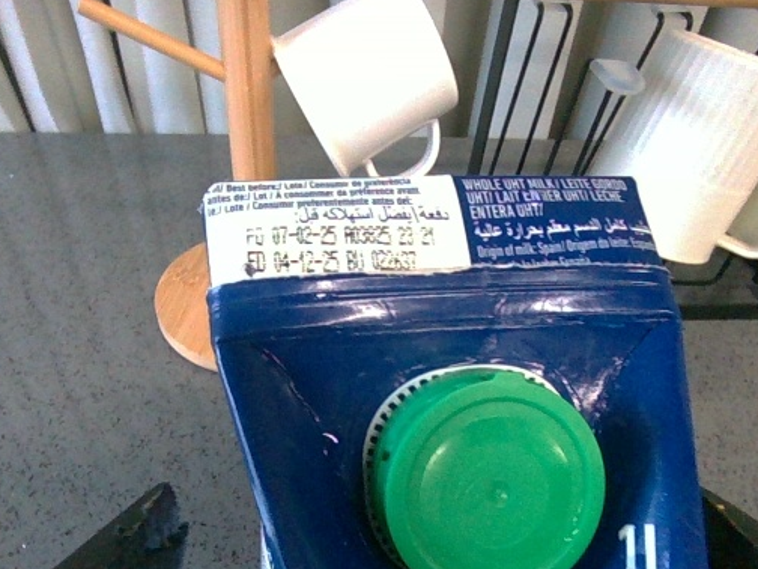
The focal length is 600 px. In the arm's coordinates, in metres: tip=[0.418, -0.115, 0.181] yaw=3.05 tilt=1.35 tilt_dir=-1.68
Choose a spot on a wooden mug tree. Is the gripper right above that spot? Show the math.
Wooden mug tree: pixel (247, 69)
Where the gripper would land: (415, 492)
Gap right in the picture ≈ -0.060 m
Gap up in the picture ≈ 0.219 m
Picture right, in the arm's axes = (cos(yaw), sin(yaw)) = (cos(3.05), sin(3.05)) = (-0.996, 0.091)
Picture up, in the arm's axes = (-sin(yaw), cos(yaw)) = (-0.091, -0.996)
Move = gap right * picture right + gap up * picture up = -0.060 * (-0.996, 0.091) + 0.219 * (-0.091, -0.996) = (0.040, -0.224) m
Target = tip + move = (0.418, -0.115) + (0.040, -0.224) = (0.458, -0.339) m
Length of the move = sqrt(0.040^2 + (-0.224)^2) = 0.228 m
Lined up (within 0.02 m)? 0.228 >= 0.02, so no
